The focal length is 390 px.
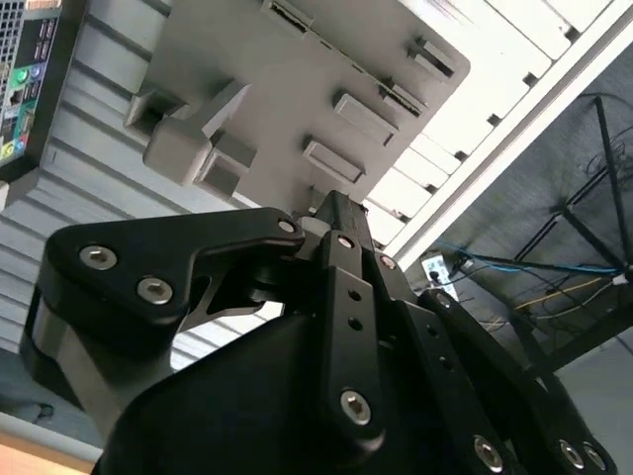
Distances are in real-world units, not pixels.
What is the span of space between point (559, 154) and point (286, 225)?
1339 mm

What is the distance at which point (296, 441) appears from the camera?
0.06 meters

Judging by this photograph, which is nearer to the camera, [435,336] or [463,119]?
[435,336]

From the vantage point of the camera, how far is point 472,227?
1.34 metres

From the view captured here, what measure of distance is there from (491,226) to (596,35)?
3.647 ft

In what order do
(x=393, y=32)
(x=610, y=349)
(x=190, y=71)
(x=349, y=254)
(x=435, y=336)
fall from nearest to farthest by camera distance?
(x=435, y=336)
(x=349, y=254)
(x=393, y=32)
(x=190, y=71)
(x=610, y=349)

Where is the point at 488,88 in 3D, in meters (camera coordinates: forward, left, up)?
(0.323, -0.144, 0.121)

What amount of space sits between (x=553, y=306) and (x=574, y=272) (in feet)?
1.28

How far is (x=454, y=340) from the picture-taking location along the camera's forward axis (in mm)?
110

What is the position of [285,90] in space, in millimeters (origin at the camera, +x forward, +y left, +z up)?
(323, 25, 119)

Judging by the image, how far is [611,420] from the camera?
1.10 m

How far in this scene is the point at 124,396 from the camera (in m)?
0.07

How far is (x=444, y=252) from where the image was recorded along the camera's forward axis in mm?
1395

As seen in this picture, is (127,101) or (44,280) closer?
(44,280)

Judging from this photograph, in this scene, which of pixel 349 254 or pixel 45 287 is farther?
pixel 349 254

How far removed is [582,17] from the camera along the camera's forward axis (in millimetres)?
292

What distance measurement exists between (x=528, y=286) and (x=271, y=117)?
1383 mm

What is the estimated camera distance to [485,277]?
1398mm

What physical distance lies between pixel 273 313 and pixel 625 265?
102.4cm

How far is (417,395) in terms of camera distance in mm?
82

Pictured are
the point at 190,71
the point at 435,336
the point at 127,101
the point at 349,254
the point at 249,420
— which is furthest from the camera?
the point at 127,101

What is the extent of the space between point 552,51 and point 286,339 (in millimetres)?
339

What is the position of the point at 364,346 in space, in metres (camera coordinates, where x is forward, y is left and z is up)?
(0.081, -0.010, -0.023)
